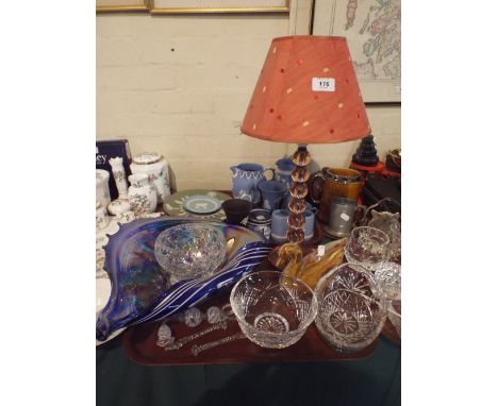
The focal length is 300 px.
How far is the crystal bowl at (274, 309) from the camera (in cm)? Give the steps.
Edges: (230, 305), (318, 305)
True size ≈ 21.8 cm
Size in pixels = 318 − 230 = 88 px
Distance from the camera = focal length × true size ÷ size in pixels = 300 × 21.8 ÷ 88 = 74.3 cm
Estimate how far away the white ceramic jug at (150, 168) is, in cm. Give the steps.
Edges: (134, 156), (170, 194)
True size ≈ 21.2 cm
Size in pixels = √((170 − 134)² + (194 − 156)²) = 52 px
Distance from the camera = focal length × true size ÷ size in pixels = 300 × 21.2 ÷ 52 = 122.3 cm
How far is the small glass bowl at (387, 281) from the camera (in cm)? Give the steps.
Edges: (389, 261), (389, 299)
True size ≈ 10.3 cm
Size in pixels = 299 − 261 = 38 px
Distance from the camera = focal length × true size ÷ size in pixels = 300 × 10.3 ÷ 38 = 81.3 cm
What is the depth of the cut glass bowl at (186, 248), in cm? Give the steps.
Edges: (154, 250), (226, 250)
True size ≈ 20.3 cm
Size in pixels = 226 − 154 = 72 px
Distance from the camera = focal length × true size ÷ size in pixels = 300 × 20.3 ÷ 72 = 84.6 cm
